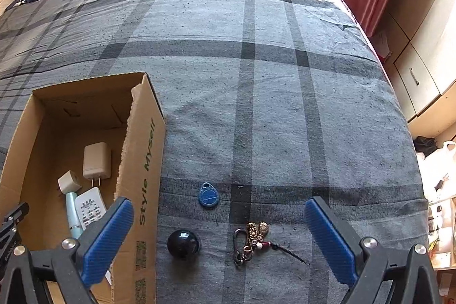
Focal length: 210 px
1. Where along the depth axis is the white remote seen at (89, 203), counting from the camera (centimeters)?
23.6cm
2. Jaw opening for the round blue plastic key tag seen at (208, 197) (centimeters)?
2.7cm
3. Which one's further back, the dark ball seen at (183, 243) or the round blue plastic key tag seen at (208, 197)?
The round blue plastic key tag
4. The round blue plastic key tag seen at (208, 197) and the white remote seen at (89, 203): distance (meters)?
0.167m
